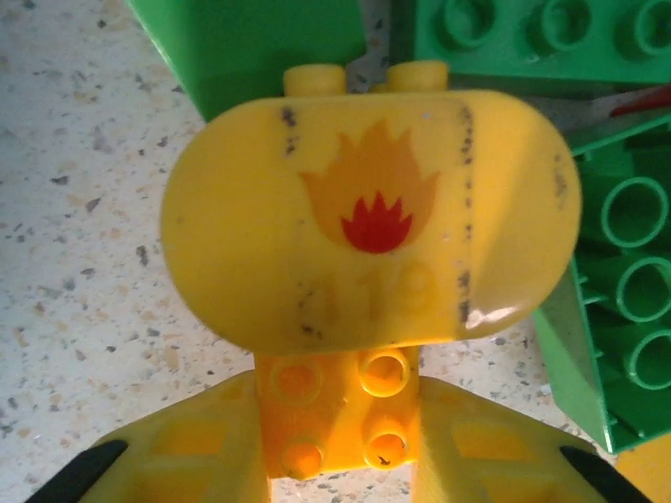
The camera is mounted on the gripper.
| the point at (488, 288) camera depth | 6.3 centimetres. |
| distance from camera to the yellow flame-marked lego @ (367, 215) | 5.8 centimetres. |
| distance between the yellow flame-marked lego @ (367, 215) and the point at (622, 80) | 5.4 centimetres. |
| Euclidean distance the point at (225, 95) to the point at (488, 288) | 5.2 centimetres. |
| the point at (427, 425) camera distance | 6.9 centimetres. |
| the point at (11, 150) z-depth | 8.1 centimetres. |
